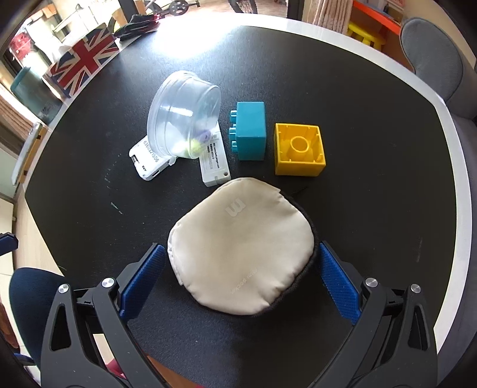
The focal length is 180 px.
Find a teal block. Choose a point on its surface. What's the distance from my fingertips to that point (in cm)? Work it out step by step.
Where the fingertips would meet: at (239, 243), depth ~ 12.9 cm
Teal block: at (250, 131), depth ~ 10.7 cm
Forward = object depth - fingertip depth = 10.7 - 12.9 = -2.2 cm
Right of the fingertips ~ 0.6 cm
Down from the fingertips ~ -7.4 cm
Distance = sqrt(forward**2 + right**2 + down**2) = sqrt((-2.2)**2 + 0.6**2 + (-7.4)**2) = 7.7 cm
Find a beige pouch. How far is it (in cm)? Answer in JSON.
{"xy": [241, 254], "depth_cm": 9.7}
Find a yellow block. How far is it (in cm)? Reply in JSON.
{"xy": [300, 149], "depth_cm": 11.6}
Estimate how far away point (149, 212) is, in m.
0.13
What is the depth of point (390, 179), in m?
0.12
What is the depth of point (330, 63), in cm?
17.4
